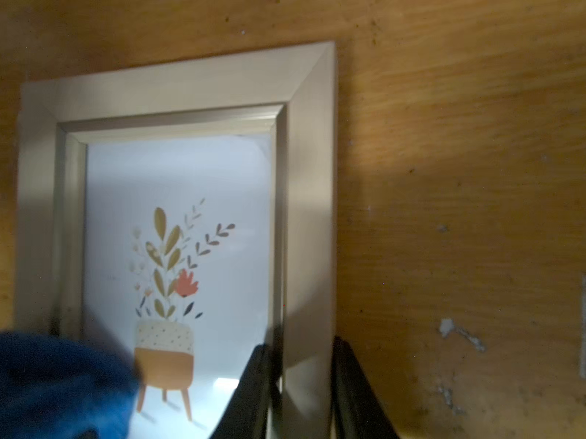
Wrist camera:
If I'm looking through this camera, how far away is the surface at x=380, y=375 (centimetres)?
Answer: 9.5 cm or so.
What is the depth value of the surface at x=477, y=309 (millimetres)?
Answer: Estimated at 89 mm.
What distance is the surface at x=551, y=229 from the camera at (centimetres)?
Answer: Its depth is about 8.6 cm.
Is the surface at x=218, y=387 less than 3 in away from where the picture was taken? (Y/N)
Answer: N
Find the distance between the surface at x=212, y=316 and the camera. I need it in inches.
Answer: I'd estimate 4.0 in.
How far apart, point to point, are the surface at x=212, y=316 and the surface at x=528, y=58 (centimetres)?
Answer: Somewhere around 14.8 cm.
